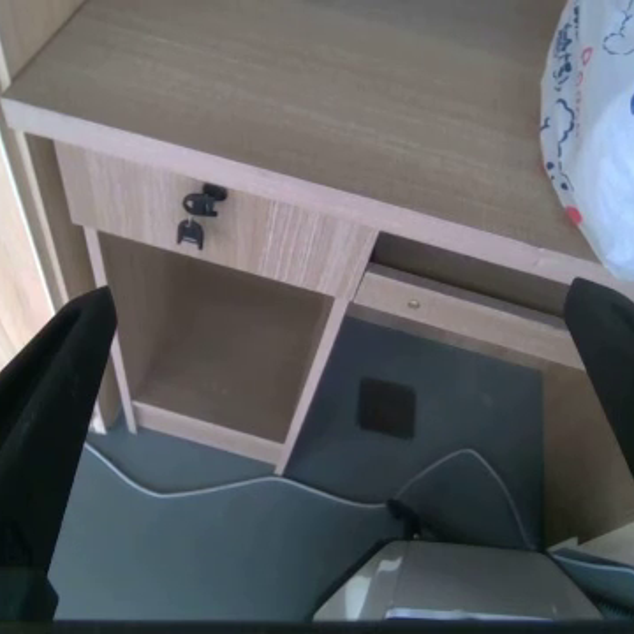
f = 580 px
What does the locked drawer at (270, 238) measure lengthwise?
261 mm.
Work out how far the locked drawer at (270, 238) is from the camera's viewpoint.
479 mm.
